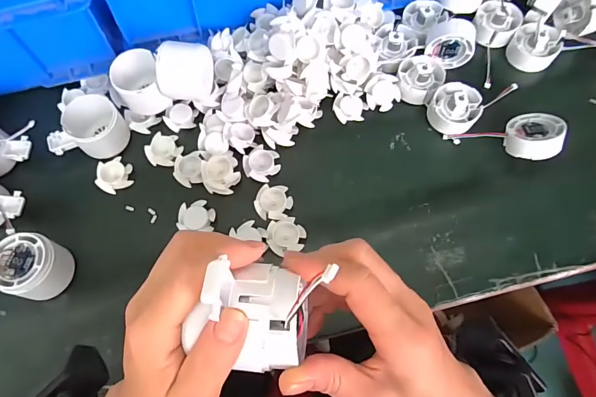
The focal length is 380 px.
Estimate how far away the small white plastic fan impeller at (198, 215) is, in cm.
41.0
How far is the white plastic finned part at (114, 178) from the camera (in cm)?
42.8
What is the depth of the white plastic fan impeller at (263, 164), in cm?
42.6
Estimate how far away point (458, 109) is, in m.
0.41
